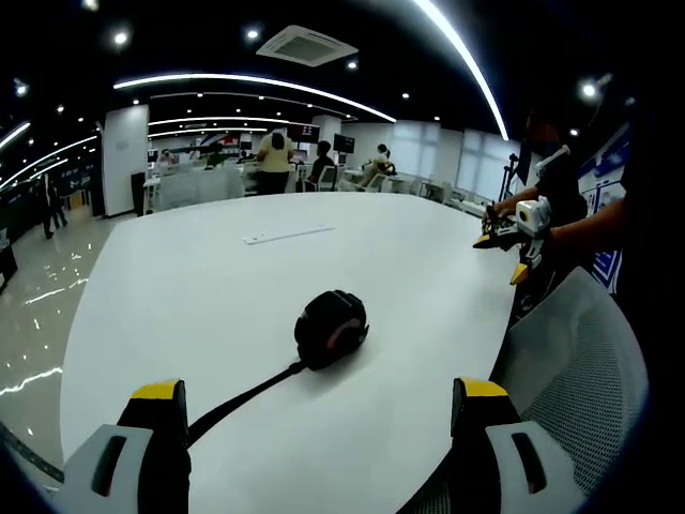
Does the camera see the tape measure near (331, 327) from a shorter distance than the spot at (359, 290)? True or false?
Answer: true
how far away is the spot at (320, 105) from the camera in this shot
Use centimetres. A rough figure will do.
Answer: 526 cm
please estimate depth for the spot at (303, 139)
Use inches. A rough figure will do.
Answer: 143 in
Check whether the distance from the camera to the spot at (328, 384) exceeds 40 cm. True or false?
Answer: false
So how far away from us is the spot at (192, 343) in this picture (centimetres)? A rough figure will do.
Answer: 26 cm
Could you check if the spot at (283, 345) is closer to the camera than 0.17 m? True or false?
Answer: false
